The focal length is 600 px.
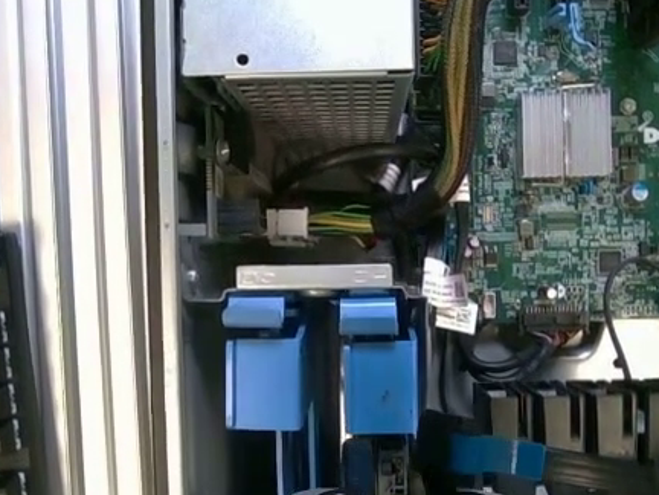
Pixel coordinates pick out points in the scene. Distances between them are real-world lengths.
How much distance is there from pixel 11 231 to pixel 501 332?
276 millimetres

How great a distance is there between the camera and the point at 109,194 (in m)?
0.342

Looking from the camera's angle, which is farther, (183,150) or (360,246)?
(360,246)

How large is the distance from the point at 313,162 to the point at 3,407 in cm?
21.3

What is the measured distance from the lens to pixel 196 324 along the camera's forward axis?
16.6 cm

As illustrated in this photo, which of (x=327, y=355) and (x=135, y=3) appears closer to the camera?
(x=327, y=355)

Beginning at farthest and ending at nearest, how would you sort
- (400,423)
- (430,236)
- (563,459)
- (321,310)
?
1. (430,236)
2. (563,459)
3. (321,310)
4. (400,423)

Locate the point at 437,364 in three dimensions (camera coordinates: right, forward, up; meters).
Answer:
(0.056, 0.306, -0.060)

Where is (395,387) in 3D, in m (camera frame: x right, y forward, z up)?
(0.019, 0.168, -0.040)

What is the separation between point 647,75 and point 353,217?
181mm

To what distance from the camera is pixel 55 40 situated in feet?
1.130

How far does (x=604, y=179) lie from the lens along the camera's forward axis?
0.992 feet

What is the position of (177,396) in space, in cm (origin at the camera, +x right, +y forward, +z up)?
(-4.0, 15.9, -4.0)

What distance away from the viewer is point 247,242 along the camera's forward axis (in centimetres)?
21.2

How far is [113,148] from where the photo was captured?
34.2 cm

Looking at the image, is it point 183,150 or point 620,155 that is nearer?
point 183,150

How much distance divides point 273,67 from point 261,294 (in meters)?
0.063

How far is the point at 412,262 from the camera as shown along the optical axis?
269 mm

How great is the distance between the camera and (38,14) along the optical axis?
345 millimetres

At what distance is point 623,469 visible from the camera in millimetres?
226

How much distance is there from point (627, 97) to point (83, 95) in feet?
0.961

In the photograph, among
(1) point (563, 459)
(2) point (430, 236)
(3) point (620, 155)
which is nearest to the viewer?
(1) point (563, 459)

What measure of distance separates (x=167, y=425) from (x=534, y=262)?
0.212 m
